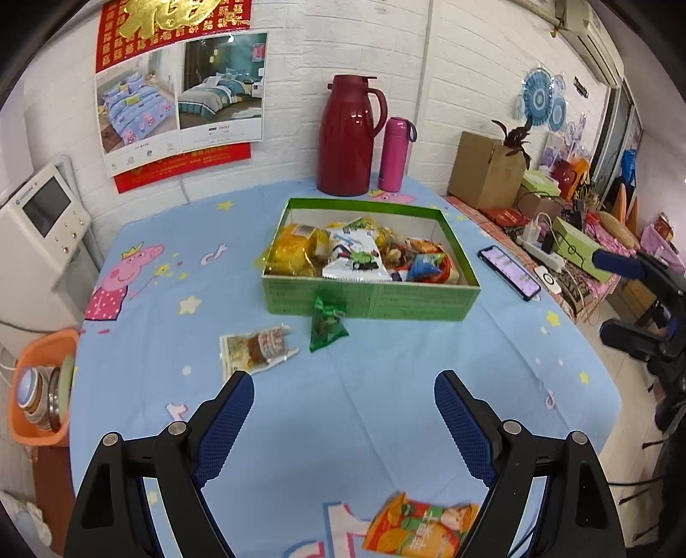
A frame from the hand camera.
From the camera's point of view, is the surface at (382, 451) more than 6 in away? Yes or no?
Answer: Yes
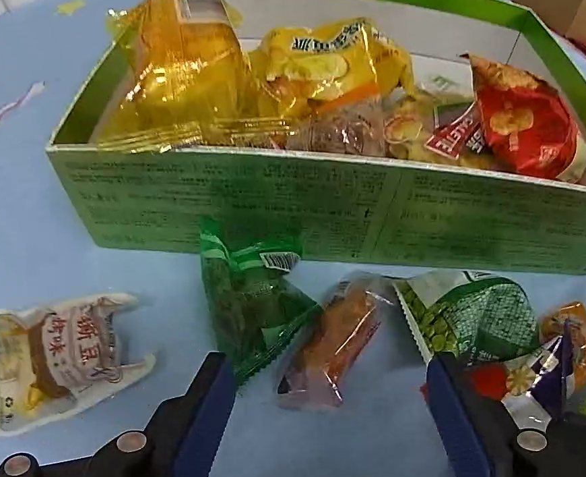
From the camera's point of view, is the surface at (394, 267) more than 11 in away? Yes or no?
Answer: No
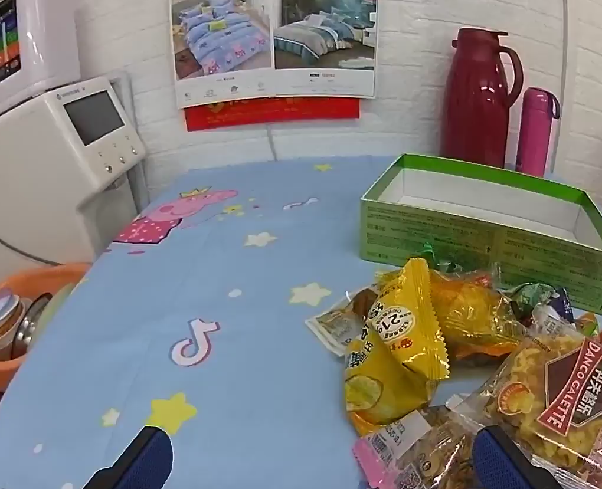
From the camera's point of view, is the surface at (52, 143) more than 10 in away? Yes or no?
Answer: Yes
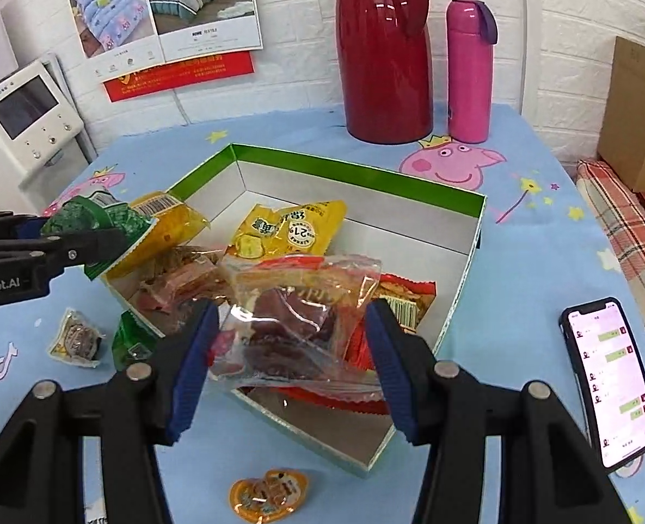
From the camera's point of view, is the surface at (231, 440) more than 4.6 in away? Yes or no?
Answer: Yes
